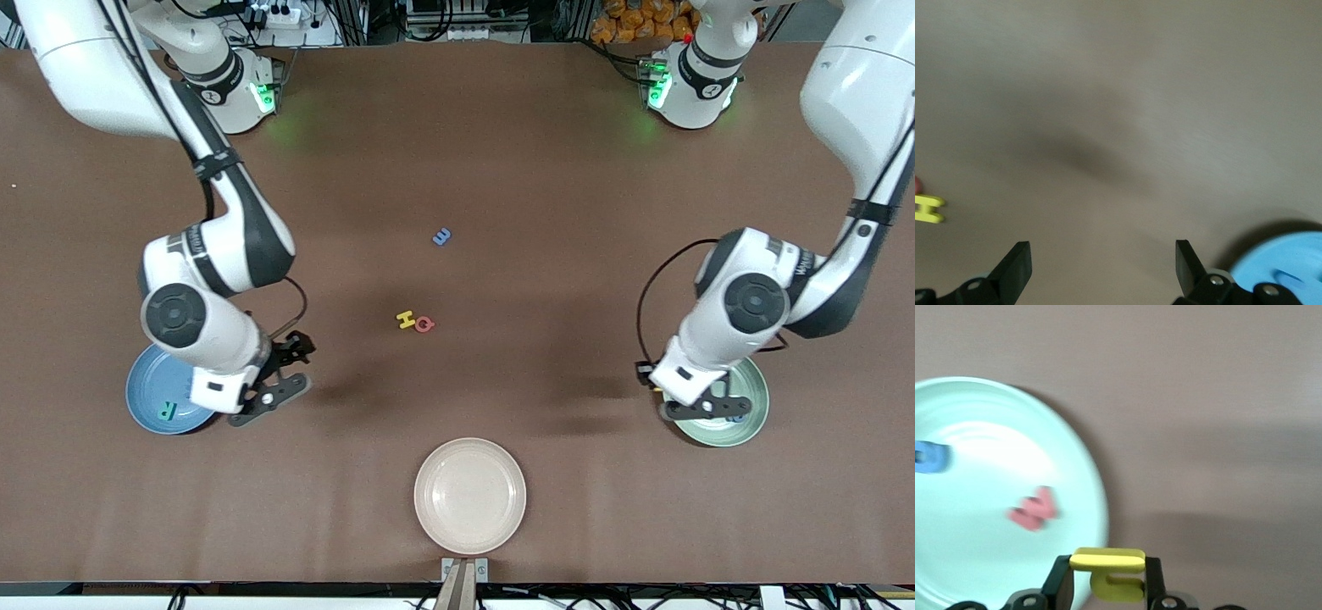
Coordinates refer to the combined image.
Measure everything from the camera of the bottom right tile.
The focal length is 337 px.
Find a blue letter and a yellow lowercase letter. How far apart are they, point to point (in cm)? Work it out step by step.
Blue letter: pixel (925, 457), depth: about 25.0 cm
Yellow lowercase letter: pixel (1108, 572), depth: about 15.2 cm
Difference in the image plane: about 15.3 cm
Depth difference = 25.0 - 15.2 = 9.8 cm
Total distance = sqrt(difference in the image plane^2 + depth difference^2) = sqrt(15.3^2 + 9.8^2) = 18.2 cm
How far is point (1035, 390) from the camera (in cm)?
25.3
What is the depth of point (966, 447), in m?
0.253
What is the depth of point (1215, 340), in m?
0.244
